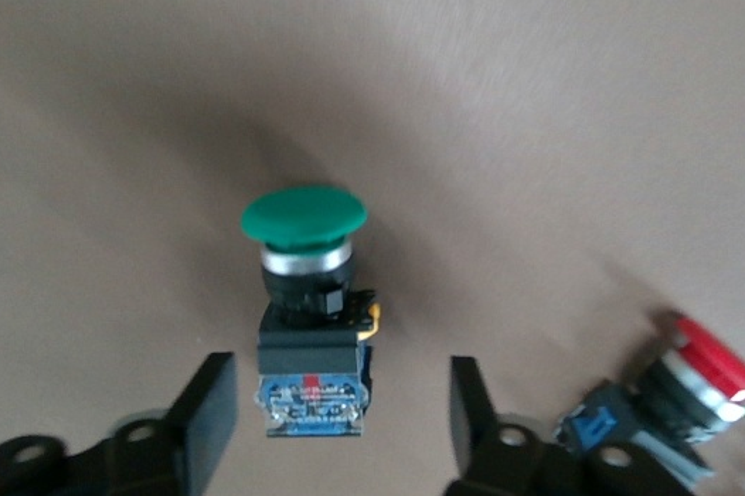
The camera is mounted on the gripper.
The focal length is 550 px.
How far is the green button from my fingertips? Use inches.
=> roughly 2.0 inches
